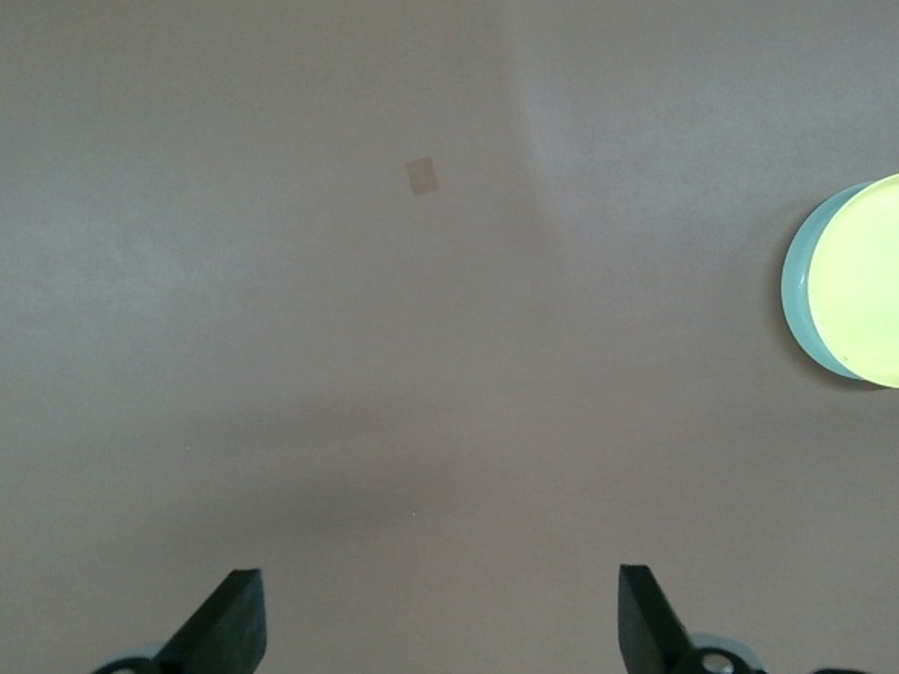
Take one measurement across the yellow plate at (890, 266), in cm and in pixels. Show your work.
Real size ≈ 18.0 cm
Edges: (889, 178), (889, 385)
Size in pixels = 385 - 178 = 207 px
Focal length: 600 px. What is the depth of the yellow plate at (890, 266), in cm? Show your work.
Depth = focal length * real size / size in pixels = 600 * 18.0 / 207 = 52.2 cm
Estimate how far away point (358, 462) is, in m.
0.573
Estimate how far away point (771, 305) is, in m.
0.546
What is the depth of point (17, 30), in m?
0.532
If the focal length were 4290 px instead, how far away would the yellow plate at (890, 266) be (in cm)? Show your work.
Depth = focal length * real size / size in pixels = 4290 * 18.0 / 207 = 373.0 cm
